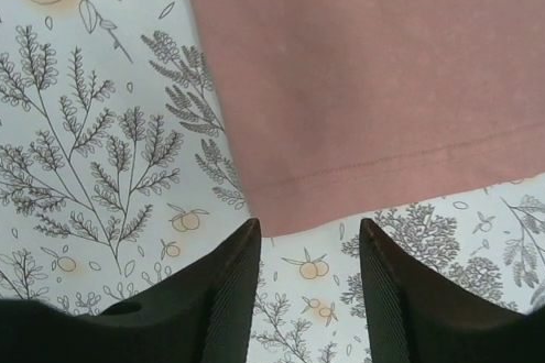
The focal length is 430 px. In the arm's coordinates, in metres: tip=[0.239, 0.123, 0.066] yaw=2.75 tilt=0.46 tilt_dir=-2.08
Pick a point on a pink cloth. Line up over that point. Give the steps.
Pink cloth: pixel (406, 52)
Spot straight below the gripper: (303, 168)
Error right in the image: about 0.044 m
Error up in the image: about 0.051 m
Image right, in the arm's axes = (cos(yaw), sin(yaw)) = (cos(2.75), sin(2.75)) = (-0.924, 0.382)
Image up, in the arm's axes = (-sin(yaw), cos(yaw)) = (-0.382, -0.924)
Move = error right * image right + error up * image up = 0.044 * (-0.924, 0.382) + 0.051 * (-0.382, -0.924) = (-0.060, -0.030) m
Target = tip + move = (0.239, 0.123) + (-0.060, -0.030) = (0.179, 0.093) m
Distance to move = sqrt((-0.060)^2 + (-0.030)^2) = 0.067 m
Lined up to begin with (within 0.02 m)? 0.067 >= 0.02, so no
